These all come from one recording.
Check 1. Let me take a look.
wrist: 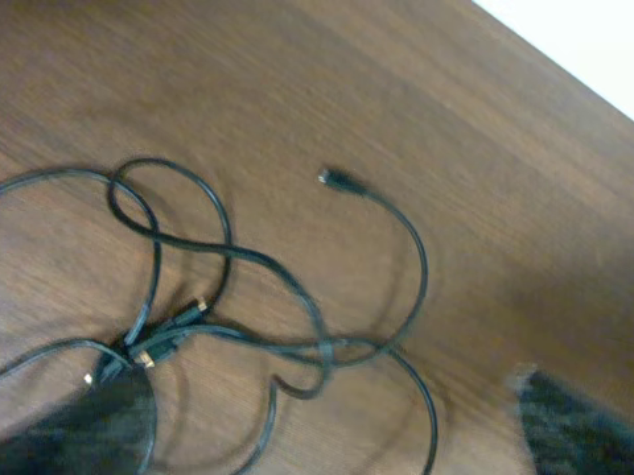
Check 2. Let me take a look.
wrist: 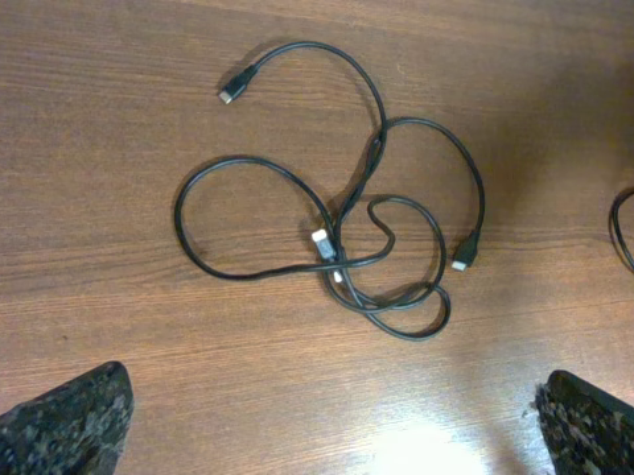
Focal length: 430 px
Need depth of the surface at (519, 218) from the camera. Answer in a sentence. In this image, the depth of the surface at (519, 218) is roughly 496mm.
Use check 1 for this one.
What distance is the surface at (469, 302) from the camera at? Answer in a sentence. The distance between the lens and the surface at (469, 302) is 412mm.
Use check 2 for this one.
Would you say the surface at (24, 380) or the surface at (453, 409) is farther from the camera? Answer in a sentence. Between the surface at (24, 380) and the surface at (453, 409), the one lying at greater depth is the surface at (453, 409).
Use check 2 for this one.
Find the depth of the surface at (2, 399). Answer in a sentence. Seen from the camera, the surface at (2, 399) lies at a depth of 327mm.
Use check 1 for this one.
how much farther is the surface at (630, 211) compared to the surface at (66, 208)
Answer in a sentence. The surface at (630, 211) sits deeper in the scene than the surface at (66, 208), by 138mm.
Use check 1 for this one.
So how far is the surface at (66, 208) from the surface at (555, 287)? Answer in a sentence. Measured point to point, the surface at (66, 208) and the surface at (555, 287) are 465mm apart.
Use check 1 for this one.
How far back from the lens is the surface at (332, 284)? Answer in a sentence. The surface at (332, 284) appears at a camera distance of 384mm.
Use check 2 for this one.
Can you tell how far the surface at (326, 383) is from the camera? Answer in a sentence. As far as I can tell, the surface at (326, 383) is 393mm from the camera.
